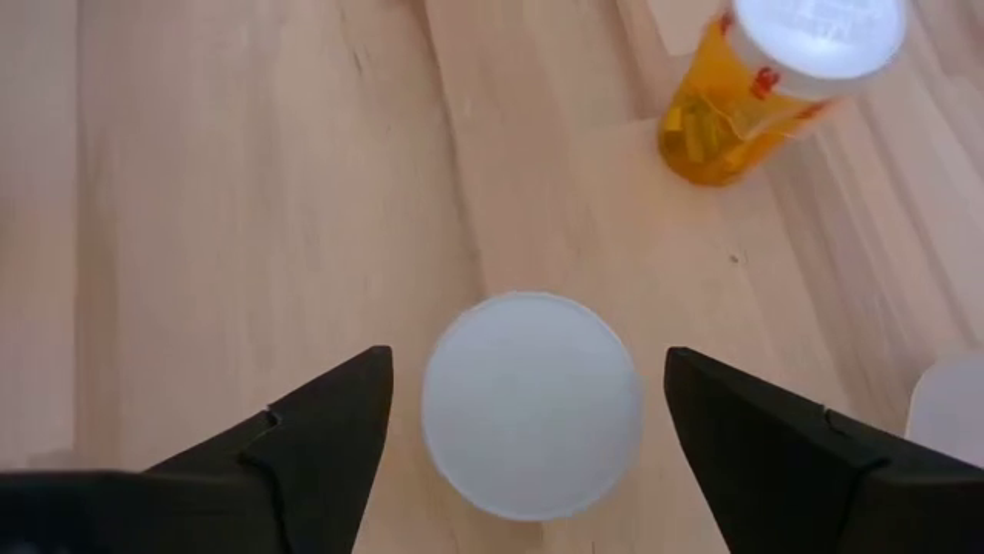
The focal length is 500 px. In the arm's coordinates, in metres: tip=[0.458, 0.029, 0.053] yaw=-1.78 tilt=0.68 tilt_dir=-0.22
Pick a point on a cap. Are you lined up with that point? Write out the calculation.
Cap: pixel (529, 403)
Spot straight below the gripper: (537, 364)
Offset right in the picture ≈ -0.002 m
Offset up in the picture ≈ -0.009 m
Picture right, in the arm's axes = (cos(yaw), sin(yaw)) = (cos(-1.78), sin(-1.78)) = (-0.208, -0.978)
Picture up, in the arm's axes = (-sin(yaw), cos(yaw)) = (0.978, -0.208)
Move = offset right × picture right + offset up × picture up = -0.002 × (-0.208, -0.978) + (-0.009) × (0.978, -0.208) = (-0.008, 0.004) m
Target = tip + move = (0.458, 0.029) + (-0.008, 0.004) = (0.450, 0.033) m
Length of the move = √((-0.008)² + 0.004²) = 0.009 m
Lined up (within 0.02 m)? 0.009 < 0.02, so yes
